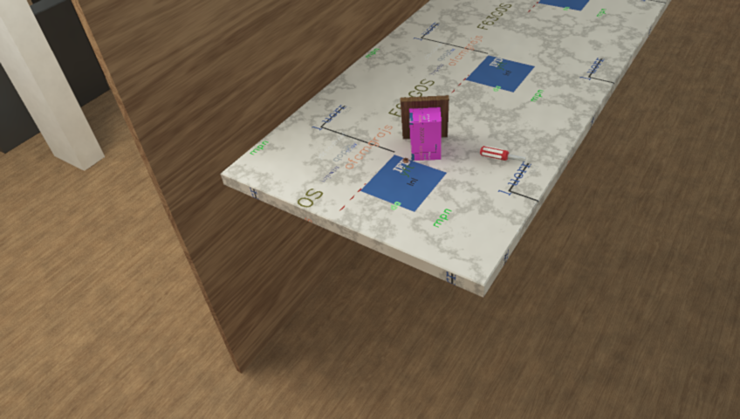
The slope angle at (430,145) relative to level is 90°.
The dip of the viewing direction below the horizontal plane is 44°.
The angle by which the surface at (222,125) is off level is 90°.
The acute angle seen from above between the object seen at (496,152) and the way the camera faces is 61°.
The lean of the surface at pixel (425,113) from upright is 90°.
